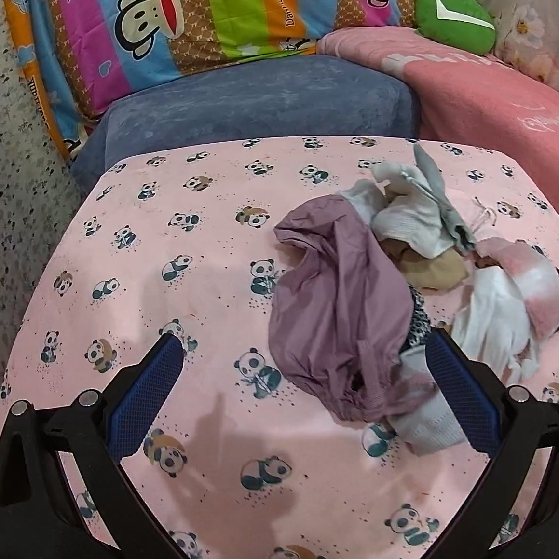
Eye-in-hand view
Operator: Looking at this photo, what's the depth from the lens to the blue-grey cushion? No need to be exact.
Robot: 56 centimeters
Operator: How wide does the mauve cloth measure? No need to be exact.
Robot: 10 centimeters
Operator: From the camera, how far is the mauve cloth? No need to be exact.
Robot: 19 centimeters
